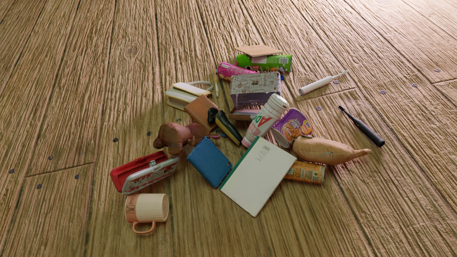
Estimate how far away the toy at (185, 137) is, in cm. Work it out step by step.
Endpoints: (154, 139), (218, 139)
True span ≈ 20.9 cm
Apparent span = 218 − 154 = 64 px
Focal length ≈ 330 px
Depth = focal length × true span ÷ apparent span = 330 × 20.9 ÷ 64 = 107.8 cm
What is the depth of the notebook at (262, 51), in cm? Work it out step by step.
Endpoints: (234, 48), (283, 51)
True span ≈ 21.3 cm
Apparent span = √((283 − 234)² + (51 − 48)²) = 49 px
Depth = focal length × true span ÷ apparent span = 330 × 21.3 ÷ 49 = 143.4 cm
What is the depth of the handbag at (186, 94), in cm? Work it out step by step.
Endpoints: (165, 93), (212, 89)
True span ≈ 19.0 cm
Apparent span = √((212 − 165)² + (93 − 89)²) = 47 px
Depth = focal length × true span ÷ apparent span = 330 × 19.0 ÷ 47 = 133.4 cm
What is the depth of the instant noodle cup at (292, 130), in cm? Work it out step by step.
Endpoints: (276, 140), (306, 117)
True span ≈ 12.5 cm
Apparent span = √((306 − 276)² + (140 − 117)²) = 38 px
Depth = focal length × true span ÷ apparent span = 330 × 12.5 ÷ 38 = 108.6 cm
